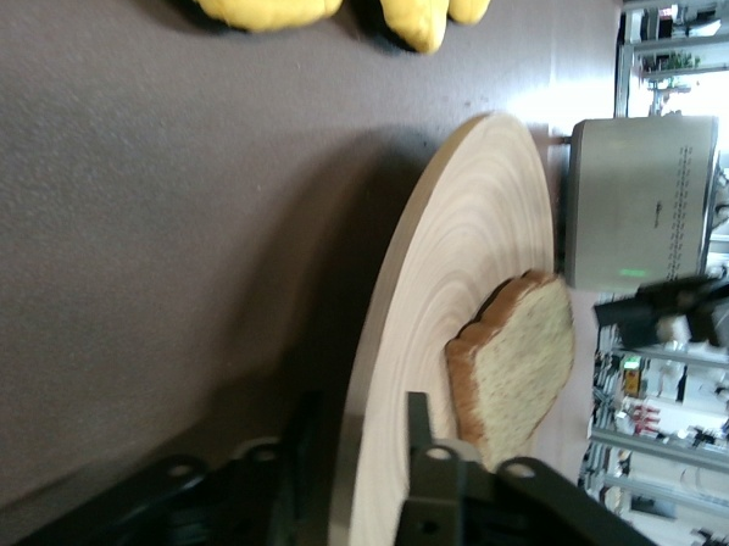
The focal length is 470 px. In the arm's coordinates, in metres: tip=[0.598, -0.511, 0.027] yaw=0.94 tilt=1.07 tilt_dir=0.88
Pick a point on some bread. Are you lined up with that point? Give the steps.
Bread: at (510, 360)
Going straight down, the gripper lands at: (364, 437)
Error right in the picture ≈ 0.165 m
Error up in the picture ≈ -0.026 m (measured parallel to the ground, though from here the point appears above the landing spot)
Picture right, in the arm's axes = (cos(yaw), sin(yaw)) = (cos(0.94), sin(0.94)) = (0.590, 0.808)
Picture up, in the arm's axes = (-sin(yaw), cos(yaw)) = (-0.808, 0.590)
Move = error right · picture right + error up · picture up = 0.165 · (0.590, 0.808) + (-0.026) · (-0.808, 0.590) = (0.118, 0.118) m
New position = tip + move = (0.598, -0.511) + (0.118, 0.118) = (0.716, -0.393) m
Distance to move = √(0.118² + 0.118²) = 0.167 m
Lined up (within 0.02 m)? 0.167 ≥ 0.02, so no
